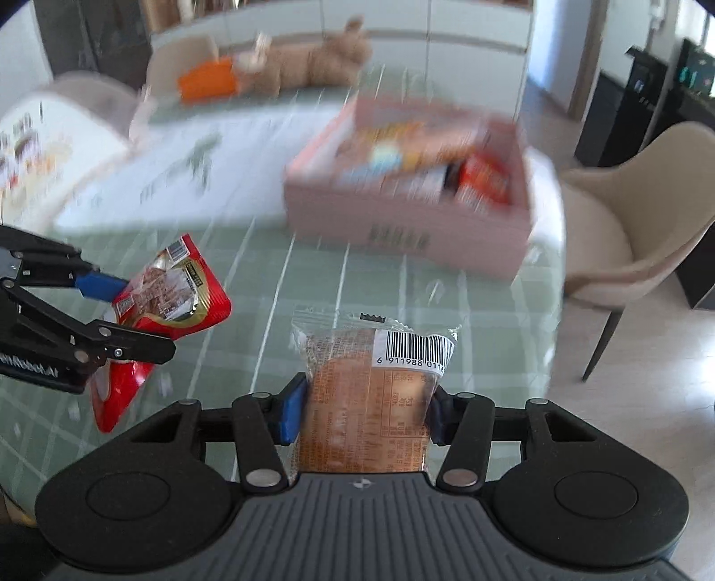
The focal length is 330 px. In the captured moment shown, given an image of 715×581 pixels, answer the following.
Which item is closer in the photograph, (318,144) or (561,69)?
(318,144)

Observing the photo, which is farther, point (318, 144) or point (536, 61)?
point (536, 61)

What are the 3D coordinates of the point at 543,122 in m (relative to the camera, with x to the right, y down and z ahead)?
(1.457, -1.434, 2.103)

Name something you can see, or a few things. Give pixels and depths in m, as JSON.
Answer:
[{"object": "snack box", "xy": [405, 233], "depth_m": 0.251}, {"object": "teddy bear", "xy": [313, 58], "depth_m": 0.474}, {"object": "chair", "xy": [635, 233], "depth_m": 0.710}, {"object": "tabletop", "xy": [358, 286], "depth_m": 0.262}]

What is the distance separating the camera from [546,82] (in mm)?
2413

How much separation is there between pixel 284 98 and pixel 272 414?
1.934 ft

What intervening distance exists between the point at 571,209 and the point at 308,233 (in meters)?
0.885

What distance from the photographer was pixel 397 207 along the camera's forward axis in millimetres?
234

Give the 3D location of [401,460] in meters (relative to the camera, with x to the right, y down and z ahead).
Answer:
(0.013, 0.053, 0.103)

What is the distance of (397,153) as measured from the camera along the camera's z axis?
0.910ft

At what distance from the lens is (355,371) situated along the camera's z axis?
4.64 inches

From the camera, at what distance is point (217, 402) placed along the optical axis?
0.209 meters

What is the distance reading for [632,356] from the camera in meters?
0.992

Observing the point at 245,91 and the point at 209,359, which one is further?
the point at 245,91

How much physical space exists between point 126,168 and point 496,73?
1338mm

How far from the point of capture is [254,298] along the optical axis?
0.849 ft

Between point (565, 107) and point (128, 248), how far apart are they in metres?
3.364

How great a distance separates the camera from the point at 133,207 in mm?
349
